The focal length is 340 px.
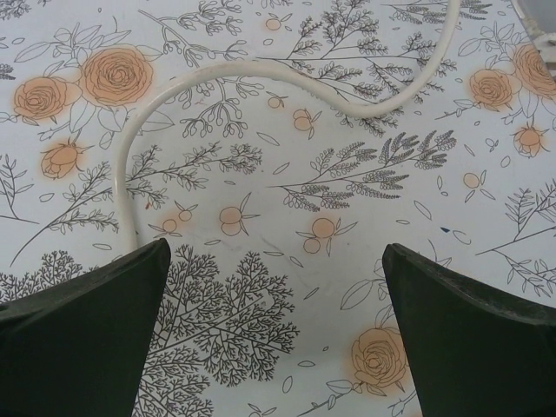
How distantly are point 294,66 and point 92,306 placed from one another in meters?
0.168

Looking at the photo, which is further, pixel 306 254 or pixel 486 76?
pixel 486 76

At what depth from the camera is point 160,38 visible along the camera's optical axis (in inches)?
7.88

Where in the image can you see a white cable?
(217, 75)

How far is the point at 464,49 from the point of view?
0.708 ft

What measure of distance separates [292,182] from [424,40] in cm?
13.0

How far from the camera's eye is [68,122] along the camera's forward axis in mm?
181

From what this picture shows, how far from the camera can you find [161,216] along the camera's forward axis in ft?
0.562

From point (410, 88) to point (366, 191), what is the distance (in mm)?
70

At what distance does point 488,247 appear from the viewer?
18.1 centimetres

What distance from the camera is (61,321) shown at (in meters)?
0.077

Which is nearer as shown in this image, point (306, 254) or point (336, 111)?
point (306, 254)

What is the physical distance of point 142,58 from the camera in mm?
195

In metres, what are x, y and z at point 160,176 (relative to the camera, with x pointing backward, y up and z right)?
(-0.177, 0.016, -0.062)

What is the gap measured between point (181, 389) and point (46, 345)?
0.309ft

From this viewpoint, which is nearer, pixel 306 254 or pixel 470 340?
pixel 470 340

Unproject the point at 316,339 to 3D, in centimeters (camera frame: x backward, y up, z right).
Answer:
(-16.2, -6.3, 1.7)

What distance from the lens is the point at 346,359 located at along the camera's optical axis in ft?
0.525
